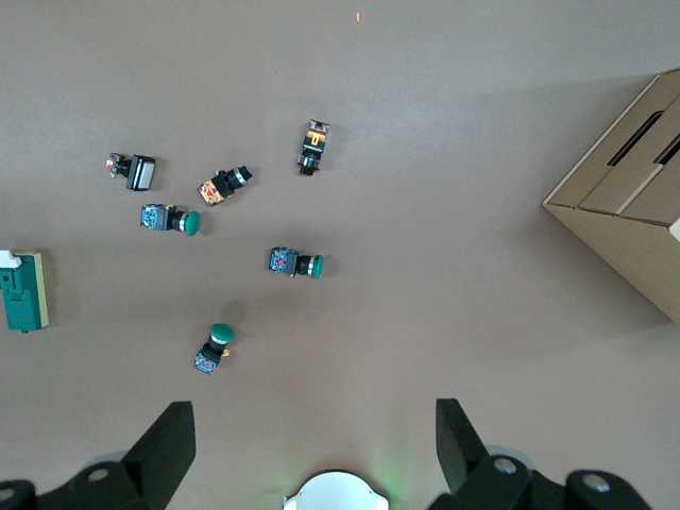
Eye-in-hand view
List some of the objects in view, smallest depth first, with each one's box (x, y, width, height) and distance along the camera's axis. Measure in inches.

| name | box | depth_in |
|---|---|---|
| brown cardboard box | [543, 69, 137, 253] | 18.5 |
| small bottle | [140, 204, 61, 33] | 23.7 |
| small bottle | [269, 246, 54, 33] | 24.3 |
| small bottle | [194, 324, 41, 51] | 25.7 |

